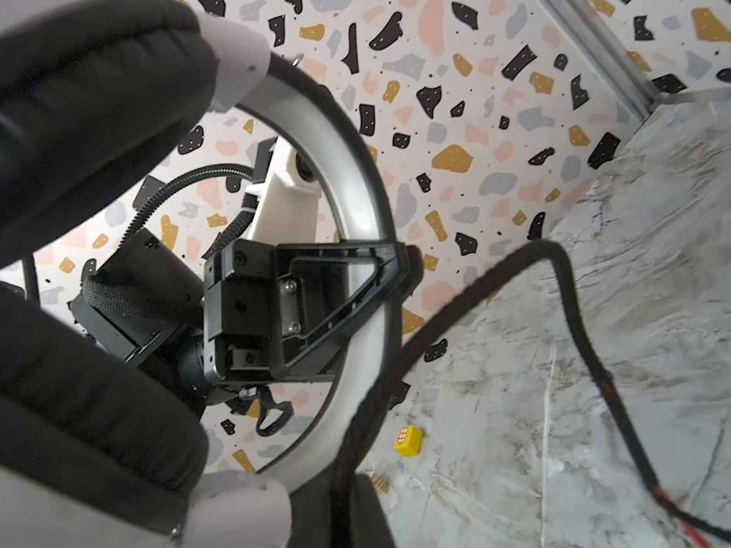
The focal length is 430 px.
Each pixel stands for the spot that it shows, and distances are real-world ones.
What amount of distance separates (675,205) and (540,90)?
0.261 meters

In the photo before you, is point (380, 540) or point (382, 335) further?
point (382, 335)

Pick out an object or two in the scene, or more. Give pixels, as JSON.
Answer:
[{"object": "black cable", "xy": [581, 332]}]

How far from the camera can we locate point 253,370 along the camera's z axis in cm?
22.5

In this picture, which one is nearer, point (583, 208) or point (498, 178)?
point (583, 208)

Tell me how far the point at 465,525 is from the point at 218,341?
0.361 meters

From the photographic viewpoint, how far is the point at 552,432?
0.442 meters

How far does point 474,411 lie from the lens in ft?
1.783

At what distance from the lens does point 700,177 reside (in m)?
0.487

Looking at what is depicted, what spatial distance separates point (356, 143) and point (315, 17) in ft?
1.609

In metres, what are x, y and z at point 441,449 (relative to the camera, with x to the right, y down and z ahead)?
(0.092, 0.202, 0.550)

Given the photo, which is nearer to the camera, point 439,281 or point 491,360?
point 491,360

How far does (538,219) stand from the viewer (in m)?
0.712

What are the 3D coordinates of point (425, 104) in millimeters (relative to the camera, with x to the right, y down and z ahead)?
(88, -240, 642)

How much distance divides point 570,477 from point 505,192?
0.414 m

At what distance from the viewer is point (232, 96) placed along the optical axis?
163 millimetres

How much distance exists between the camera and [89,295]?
0.256 meters

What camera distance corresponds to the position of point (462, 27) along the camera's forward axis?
2.025ft
